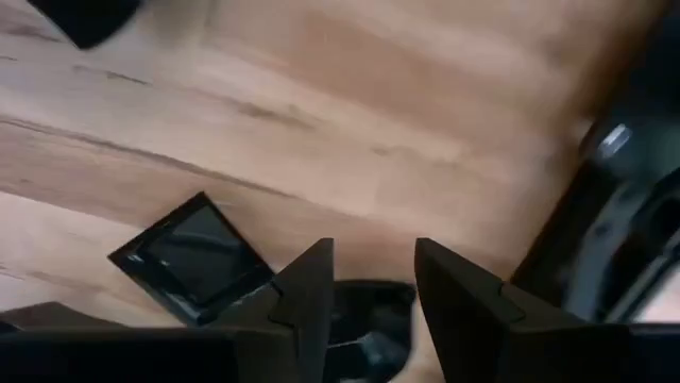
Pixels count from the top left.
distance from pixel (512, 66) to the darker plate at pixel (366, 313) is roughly 156 mm
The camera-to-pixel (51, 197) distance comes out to 176 mm.
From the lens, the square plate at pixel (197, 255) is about 185 mm away.
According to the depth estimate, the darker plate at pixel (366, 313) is 209 mm from the camera.
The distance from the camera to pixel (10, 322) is 170 mm.
